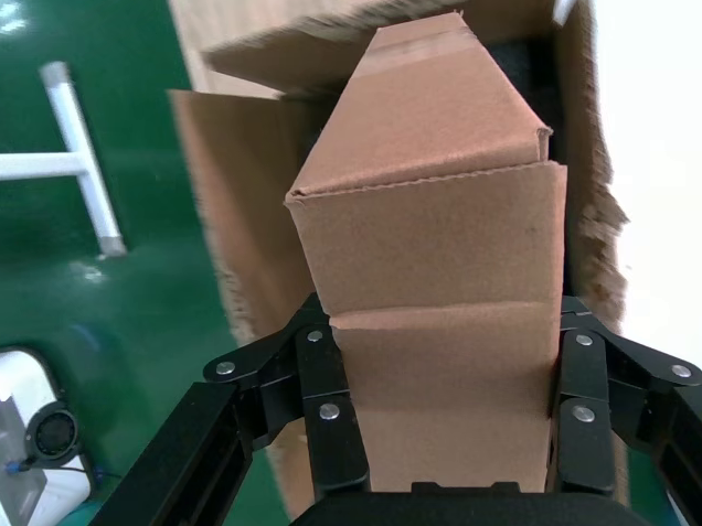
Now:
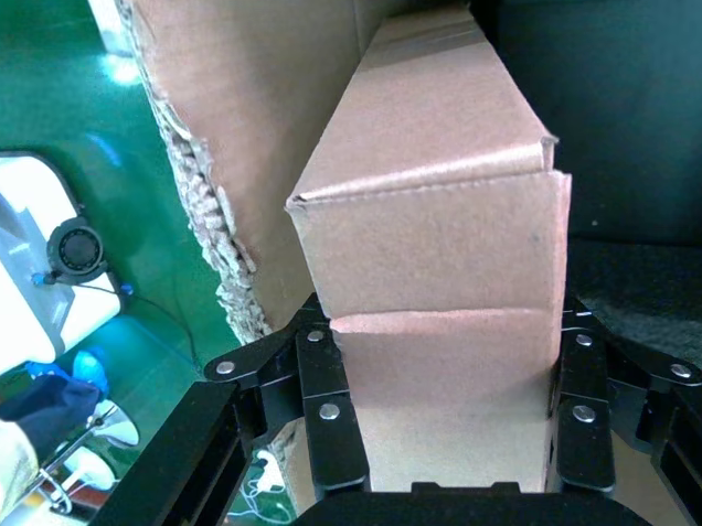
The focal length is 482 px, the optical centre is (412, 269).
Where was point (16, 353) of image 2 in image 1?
out of view
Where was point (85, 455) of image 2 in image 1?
out of view
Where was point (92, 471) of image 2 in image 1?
out of view
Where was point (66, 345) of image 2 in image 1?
out of view
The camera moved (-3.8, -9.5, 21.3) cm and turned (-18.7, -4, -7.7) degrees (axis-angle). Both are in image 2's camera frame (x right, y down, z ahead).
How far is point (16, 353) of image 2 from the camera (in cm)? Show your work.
Match in image 1: out of view, so can't triangulate
Depth ≈ 143.8 cm
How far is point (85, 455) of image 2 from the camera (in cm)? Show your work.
Match in image 1: out of view, so can't triangulate
Depth ≈ 228.1 cm
